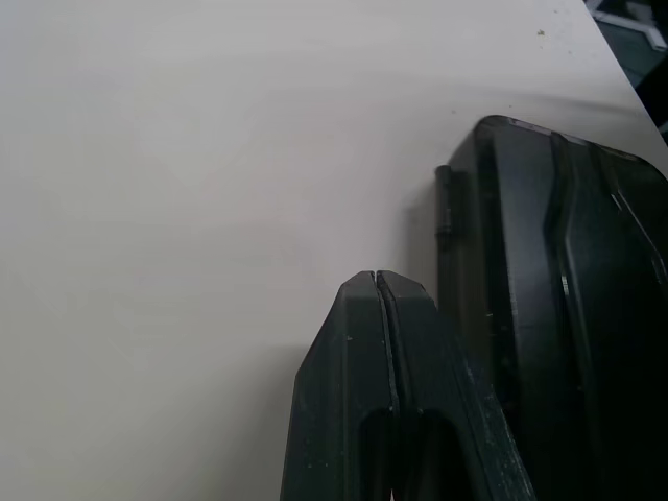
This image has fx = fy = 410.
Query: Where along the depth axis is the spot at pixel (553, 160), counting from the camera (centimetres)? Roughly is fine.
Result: around 14 cm
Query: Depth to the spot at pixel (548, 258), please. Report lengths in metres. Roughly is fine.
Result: around 0.11 m
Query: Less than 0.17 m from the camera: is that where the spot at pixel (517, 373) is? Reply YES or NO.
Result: YES
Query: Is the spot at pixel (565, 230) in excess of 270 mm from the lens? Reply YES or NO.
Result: NO
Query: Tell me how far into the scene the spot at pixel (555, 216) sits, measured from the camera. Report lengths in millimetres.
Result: around 121 mm
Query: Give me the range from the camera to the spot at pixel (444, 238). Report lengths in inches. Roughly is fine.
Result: around 5 in
